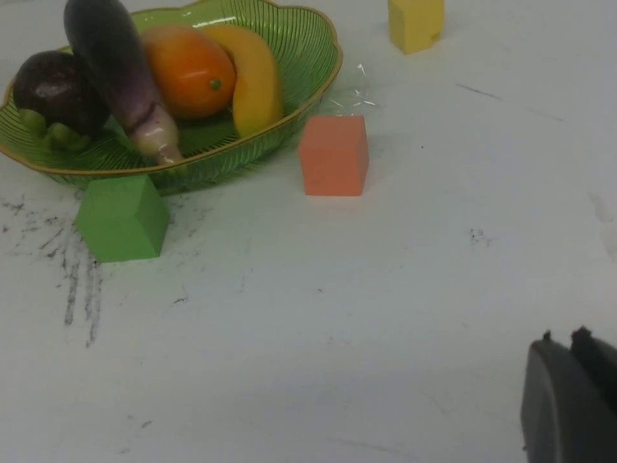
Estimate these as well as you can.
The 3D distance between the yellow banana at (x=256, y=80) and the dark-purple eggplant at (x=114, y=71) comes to 3.6 in.
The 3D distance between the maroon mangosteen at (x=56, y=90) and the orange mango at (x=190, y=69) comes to 3.5 in.
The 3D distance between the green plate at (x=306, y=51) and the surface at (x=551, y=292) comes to 10.9 in.
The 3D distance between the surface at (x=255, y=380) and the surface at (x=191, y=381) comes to 1.2 in.
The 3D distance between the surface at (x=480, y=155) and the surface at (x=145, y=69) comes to 8.6 in.
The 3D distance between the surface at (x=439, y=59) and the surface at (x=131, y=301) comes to 12.2 in.
